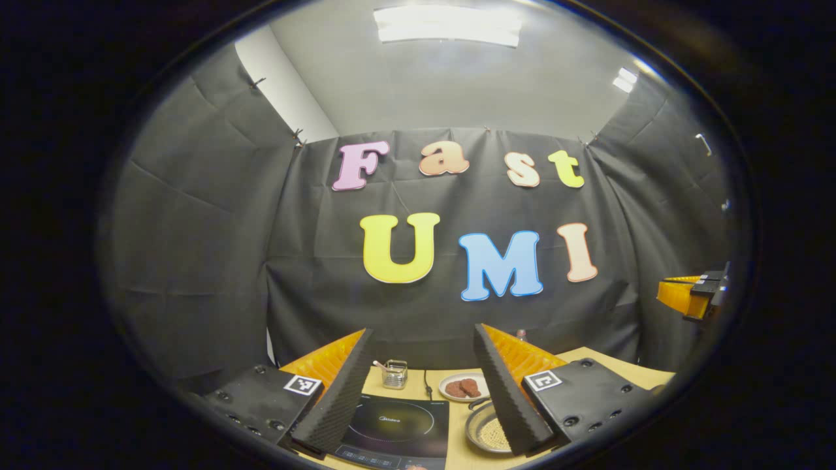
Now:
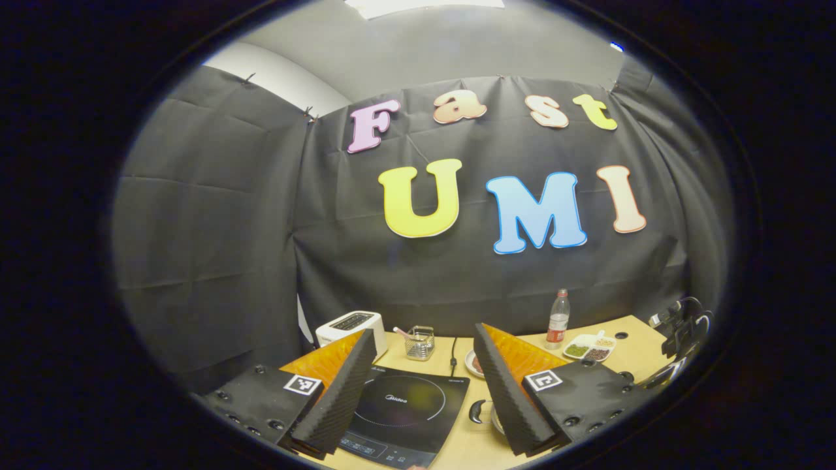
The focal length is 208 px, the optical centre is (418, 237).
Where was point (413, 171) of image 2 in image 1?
[394, 220]
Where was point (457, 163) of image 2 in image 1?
[436, 218]
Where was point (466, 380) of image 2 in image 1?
[446, 402]
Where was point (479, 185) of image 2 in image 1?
[452, 239]
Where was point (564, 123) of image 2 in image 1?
[535, 182]
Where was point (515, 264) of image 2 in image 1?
[479, 309]
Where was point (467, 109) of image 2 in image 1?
[451, 164]
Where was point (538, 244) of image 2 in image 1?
[500, 293]
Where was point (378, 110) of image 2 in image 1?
[367, 150]
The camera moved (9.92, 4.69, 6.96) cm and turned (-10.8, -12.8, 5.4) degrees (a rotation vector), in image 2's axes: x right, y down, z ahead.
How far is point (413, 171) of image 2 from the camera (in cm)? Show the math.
Match in image 1: (394, 220)
Lens distortion: too large to triangulate
Depth by eye ~ 80.8 cm
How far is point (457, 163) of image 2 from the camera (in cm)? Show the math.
Match in image 1: (436, 218)
Lens distortion: too large to triangulate
Depth by eye ~ 75.6 cm
